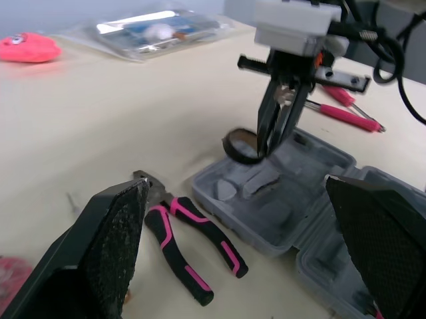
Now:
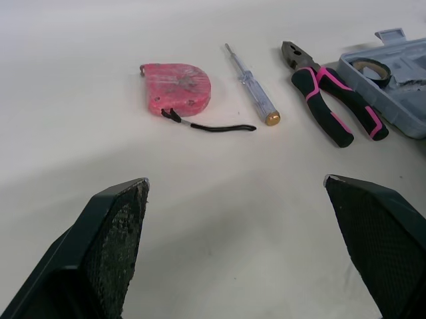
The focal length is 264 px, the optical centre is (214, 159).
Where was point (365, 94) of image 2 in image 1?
[222, 218]
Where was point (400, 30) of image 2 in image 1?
[241, 128]
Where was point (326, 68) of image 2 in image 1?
[178, 199]
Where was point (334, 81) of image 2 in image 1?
[187, 214]
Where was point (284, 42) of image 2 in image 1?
[135, 173]
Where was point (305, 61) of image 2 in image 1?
[157, 194]
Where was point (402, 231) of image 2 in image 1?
on the gripper
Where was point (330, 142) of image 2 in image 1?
[192, 302]
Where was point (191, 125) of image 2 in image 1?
out of view
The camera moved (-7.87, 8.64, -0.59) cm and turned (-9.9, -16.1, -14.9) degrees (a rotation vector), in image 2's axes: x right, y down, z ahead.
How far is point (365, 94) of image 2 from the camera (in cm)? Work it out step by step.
In image 1: (222, 218)
Lens distortion: small
Without the rotation = (222, 218) rotated by (9.9, 16.1, 14.9) degrees = (287, 183)
Parallax in y = 183 − 94 = 89 px
Pixels from centre = 183 − 159 = 24 px
Depth = (focal length × move down − pixels from centre × move ahead) ÷ parallax = (264 × 8.64 − 24 × (-0.59)) ÷ 89 = (2280.96 − (-14.16)) ÷ 89 = 2295.12 ÷ 89 = 25.8 cm
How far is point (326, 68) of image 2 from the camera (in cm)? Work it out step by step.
In image 1: (178, 199)
Lens distortion: small
Without the rotation = (178, 199) rotated by (9.9, 16.1, 14.9) degrees = (249, 152)
Parallax in y = 152 − 68 = 84 px
Pixels from centre = 152 − 159 = -7 px
Depth = (focal length × move down − pixels from centre × move ahead) ÷ parallax = (264 × 8.64 − (-7) × (-0.59)) ÷ 84 = (2280.96 − 4.13) ÷ 84 = 2276.83 ÷ 84 = 27.1 cm
